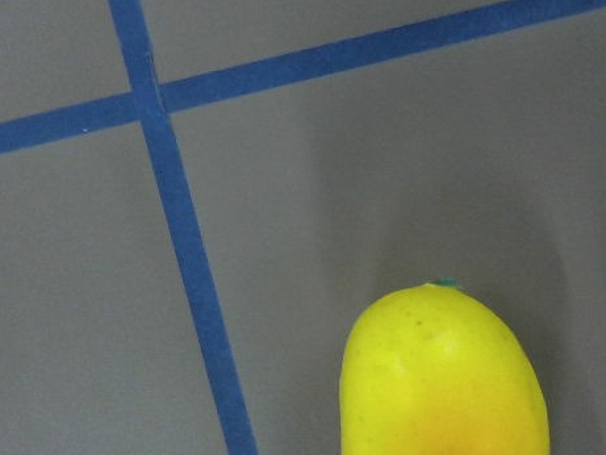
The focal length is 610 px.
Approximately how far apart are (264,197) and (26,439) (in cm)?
11.5

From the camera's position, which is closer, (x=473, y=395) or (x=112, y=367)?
(x=473, y=395)

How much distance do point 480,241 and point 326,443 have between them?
0.287 feet

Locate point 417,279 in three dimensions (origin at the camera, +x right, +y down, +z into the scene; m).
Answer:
(0.039, 0.018, 0.206)

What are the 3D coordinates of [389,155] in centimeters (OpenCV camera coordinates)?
(2.9, -2.4, 20.2)

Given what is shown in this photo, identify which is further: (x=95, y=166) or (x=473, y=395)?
(x=95, y=166)

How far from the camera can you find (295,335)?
209 mm

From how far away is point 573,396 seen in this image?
0.210 metres

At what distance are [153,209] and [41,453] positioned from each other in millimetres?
92

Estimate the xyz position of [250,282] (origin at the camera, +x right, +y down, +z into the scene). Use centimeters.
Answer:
(-1.8, 1.8, 20.7)

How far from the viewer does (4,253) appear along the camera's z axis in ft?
0.678

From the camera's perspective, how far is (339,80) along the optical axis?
0.199 metres

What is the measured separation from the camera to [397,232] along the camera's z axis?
20.5 centimetres

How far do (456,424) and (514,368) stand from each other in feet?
0.076

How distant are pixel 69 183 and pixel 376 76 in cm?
10.7

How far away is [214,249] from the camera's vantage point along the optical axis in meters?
0.206

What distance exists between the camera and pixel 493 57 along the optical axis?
0.650 ft

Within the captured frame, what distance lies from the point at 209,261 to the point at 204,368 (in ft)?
0.121

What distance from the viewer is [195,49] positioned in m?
0.199

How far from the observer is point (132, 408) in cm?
21.2

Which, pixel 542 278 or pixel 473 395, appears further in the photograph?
pixel 542 278
